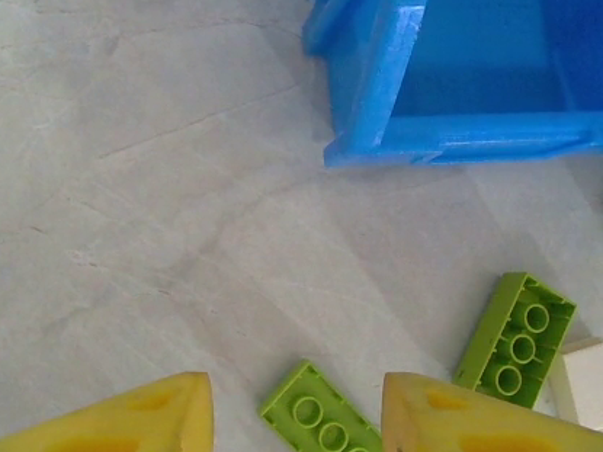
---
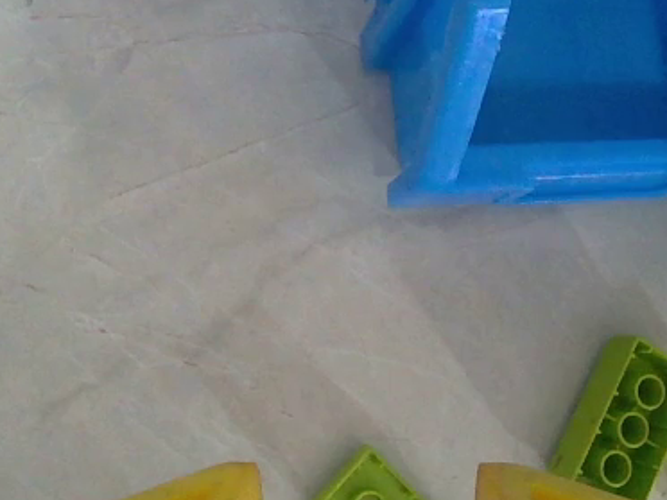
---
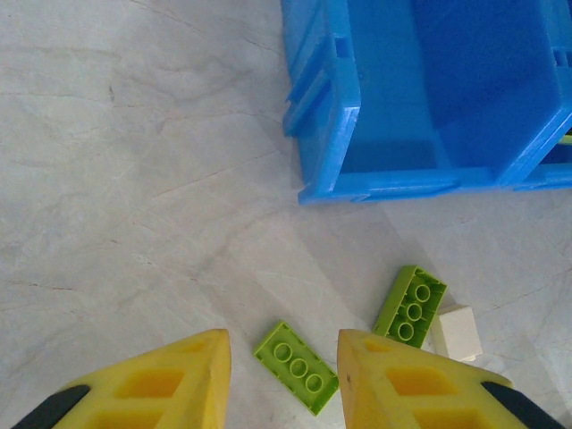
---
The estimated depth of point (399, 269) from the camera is 0.288 m.
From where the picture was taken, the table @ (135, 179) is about 0.249 m away.
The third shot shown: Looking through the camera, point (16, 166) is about 0.232 m away.
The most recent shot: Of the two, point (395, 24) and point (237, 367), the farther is point (395, 24).
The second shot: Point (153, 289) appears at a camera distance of 0.253 m.
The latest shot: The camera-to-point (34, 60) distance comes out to 0.244 m.
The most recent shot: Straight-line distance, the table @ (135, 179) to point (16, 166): 0.075 m.
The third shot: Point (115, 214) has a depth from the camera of 0.242 m.
